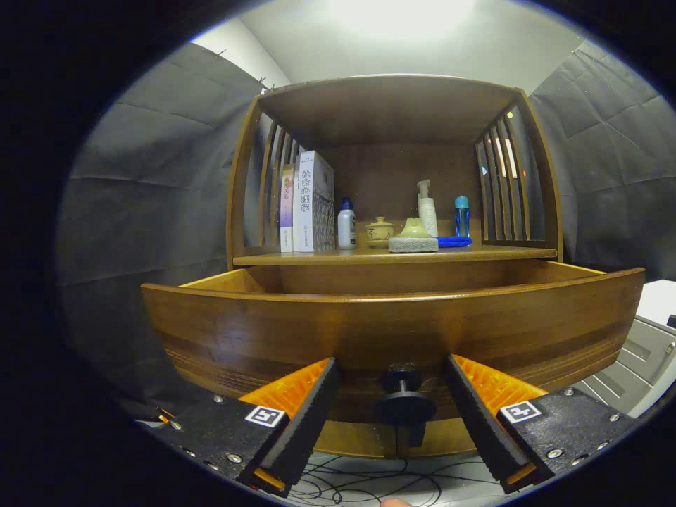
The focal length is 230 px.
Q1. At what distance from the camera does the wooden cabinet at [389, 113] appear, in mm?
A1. 439 mm

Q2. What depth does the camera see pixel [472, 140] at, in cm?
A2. 51.8 cm

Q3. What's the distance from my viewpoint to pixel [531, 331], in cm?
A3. 11.5 cm

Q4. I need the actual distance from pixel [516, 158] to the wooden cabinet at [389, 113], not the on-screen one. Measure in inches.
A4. 12.3 in

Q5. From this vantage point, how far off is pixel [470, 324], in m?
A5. 0.127 m

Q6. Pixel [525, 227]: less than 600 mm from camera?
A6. yes

